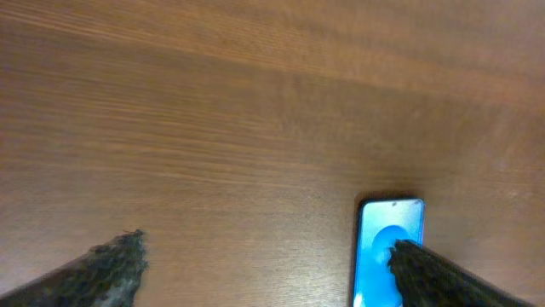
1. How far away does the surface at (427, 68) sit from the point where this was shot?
11.2 inches.
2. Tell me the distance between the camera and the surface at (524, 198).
13.7 inches.
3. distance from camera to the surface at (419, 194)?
11.8 inches.
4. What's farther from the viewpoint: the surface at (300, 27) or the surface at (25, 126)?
The surface at (300, 27).
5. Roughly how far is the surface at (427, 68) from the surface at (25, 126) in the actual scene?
14.0 inches.
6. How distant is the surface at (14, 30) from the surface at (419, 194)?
14.9 inches.
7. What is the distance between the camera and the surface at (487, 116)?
12.4 inches.
